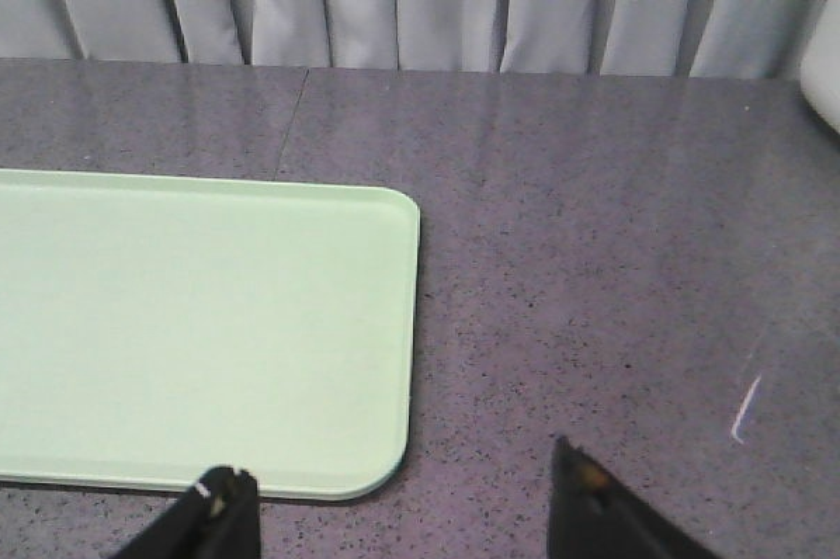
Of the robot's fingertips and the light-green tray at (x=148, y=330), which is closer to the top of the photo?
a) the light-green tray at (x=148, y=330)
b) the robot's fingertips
a
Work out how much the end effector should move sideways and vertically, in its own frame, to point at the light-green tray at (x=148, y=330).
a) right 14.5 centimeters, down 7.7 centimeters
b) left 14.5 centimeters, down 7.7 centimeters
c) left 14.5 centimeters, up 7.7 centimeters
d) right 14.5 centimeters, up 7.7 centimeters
b
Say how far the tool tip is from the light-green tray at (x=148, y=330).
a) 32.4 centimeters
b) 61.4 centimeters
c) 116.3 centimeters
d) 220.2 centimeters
a
